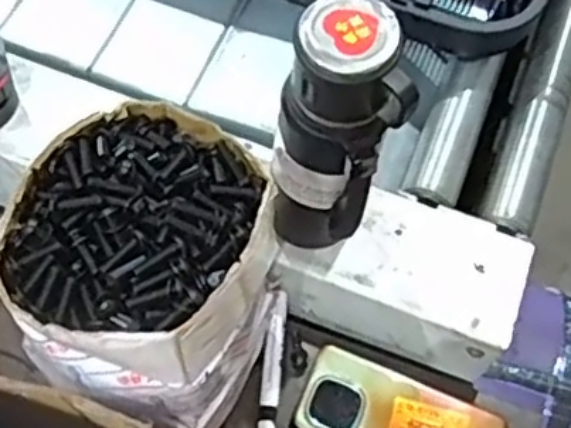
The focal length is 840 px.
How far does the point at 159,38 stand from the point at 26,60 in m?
0.12

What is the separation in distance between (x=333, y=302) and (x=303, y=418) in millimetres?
101

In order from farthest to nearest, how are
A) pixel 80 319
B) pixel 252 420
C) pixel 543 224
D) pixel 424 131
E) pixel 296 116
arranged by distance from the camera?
pixel 543 224, pixel 424 131, pixel 252 420, pixel 296 116, pixel 80 319

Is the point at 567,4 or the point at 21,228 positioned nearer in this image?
the point at 21,228

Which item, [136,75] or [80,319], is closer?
[80,319]

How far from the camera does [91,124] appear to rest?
517mm

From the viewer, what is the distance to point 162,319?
0.47 m

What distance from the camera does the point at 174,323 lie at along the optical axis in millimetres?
462

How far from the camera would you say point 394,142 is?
795mm

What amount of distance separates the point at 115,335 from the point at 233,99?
34.7 centimetres

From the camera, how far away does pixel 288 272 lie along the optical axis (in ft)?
2.33

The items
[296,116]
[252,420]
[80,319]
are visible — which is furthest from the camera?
[252,420]

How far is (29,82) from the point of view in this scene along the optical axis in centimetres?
74.8

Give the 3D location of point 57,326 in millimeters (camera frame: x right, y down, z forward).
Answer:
(-128, 63, 464)

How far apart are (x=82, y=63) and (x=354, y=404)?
1.318ft

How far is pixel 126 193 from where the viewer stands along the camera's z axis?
495 mm

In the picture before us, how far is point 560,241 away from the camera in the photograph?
4.935 feet

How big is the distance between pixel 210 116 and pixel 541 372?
59.4 centimetres

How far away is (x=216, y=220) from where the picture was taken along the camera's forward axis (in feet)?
1.60

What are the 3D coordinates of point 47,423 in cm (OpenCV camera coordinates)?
(-15.4, 13.5, 53.6)

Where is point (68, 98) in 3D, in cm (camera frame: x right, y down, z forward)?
(-19.5, -10.4, 74.5)

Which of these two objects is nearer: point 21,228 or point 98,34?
point 21,228

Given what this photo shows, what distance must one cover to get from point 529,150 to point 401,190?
125 millimetres
